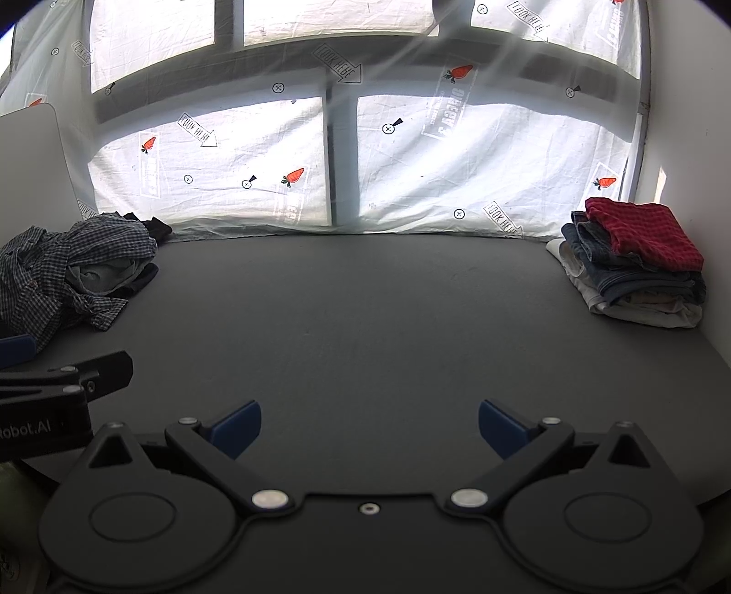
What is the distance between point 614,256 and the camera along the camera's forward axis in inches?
21.41

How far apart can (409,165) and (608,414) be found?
0.71 metres

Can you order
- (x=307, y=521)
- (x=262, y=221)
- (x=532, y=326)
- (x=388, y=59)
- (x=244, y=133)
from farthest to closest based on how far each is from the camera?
1. (x=262, y=221)
2. (x=244, y=133)
3. (x=388, y=59)
4. (x=532, y=326)
5. (x=307, y=521)

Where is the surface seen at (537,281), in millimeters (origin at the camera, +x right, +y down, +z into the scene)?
(365, -79, 689)

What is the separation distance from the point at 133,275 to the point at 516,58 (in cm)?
108.4

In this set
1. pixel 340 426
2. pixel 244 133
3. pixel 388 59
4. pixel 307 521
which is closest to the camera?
pixel 307 521

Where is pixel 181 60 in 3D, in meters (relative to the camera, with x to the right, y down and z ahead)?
(-0.514, -0.691, 0.608)

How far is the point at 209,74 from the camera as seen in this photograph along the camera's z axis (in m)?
0.64

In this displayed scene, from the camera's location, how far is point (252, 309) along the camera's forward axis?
611mm

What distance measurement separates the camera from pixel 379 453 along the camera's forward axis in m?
0.37

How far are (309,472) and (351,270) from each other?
1.540 ft

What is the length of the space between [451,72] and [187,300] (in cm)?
79.3

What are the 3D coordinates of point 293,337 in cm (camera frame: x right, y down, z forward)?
(-12.8, 3.3, 54.4)

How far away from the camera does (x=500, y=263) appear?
75.9 centimetres

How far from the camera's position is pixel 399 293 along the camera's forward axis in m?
0.65

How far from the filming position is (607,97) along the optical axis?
1.972ft

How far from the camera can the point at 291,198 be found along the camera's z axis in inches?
34.59

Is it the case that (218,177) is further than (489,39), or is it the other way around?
(218,177)

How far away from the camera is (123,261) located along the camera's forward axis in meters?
0.66

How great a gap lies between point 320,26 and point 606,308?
2.957ft

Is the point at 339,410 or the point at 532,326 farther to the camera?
the point at 532,326

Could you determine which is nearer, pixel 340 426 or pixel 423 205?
pixel 340 426

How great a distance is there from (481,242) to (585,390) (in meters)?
0.53
